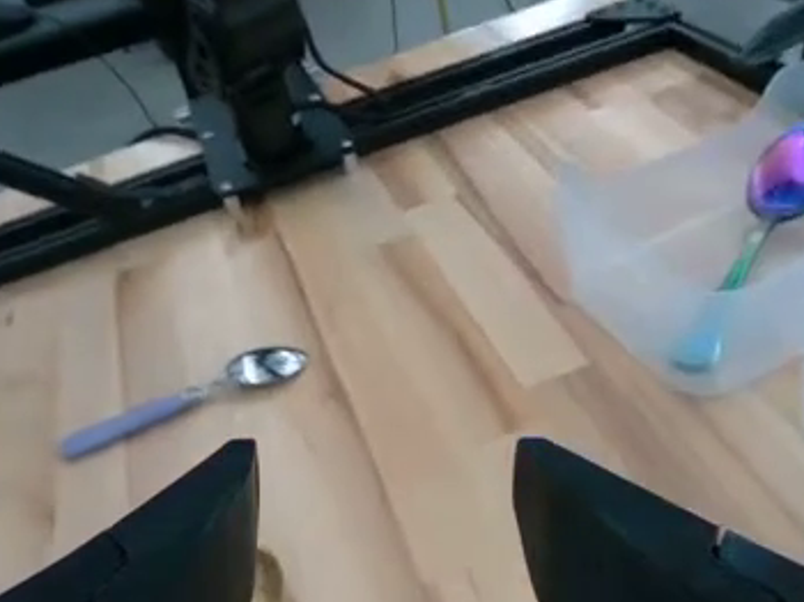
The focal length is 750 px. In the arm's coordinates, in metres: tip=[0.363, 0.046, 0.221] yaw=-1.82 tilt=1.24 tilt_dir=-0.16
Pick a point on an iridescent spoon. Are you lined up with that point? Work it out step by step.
Iridescent spoon: at (759, 210)
Spot straight below the gripper: below the image
Offset right in the image ≈ 0.206 m
Offset up in the image ≈ 0.324 m
Image right, in the arm's axes = (cos(yaw), sin(yaw)) = (cos(-1.82), sin(-1.82)) = (-0.247, -0.969)
Image up, in the arm's axes = (-sin(yaw), cos(yaw)) = (0.969, -0.247)
Move = offset right * image right + offset up * image up = 0.206 * (-0.247, -0.969) + 0.324 * (0.969, -0.247) = (0.263, -0.280) m
New position = tip + move = (0.363, 0.046) + (0.263, -0.280) = (0.626, -0.234) m
Length of the move = sqrt(0.263^2 + (-0.280)^2) = 0.384 m
Lined up (within 0.02 m)? 0.384 >= 0.02, so no
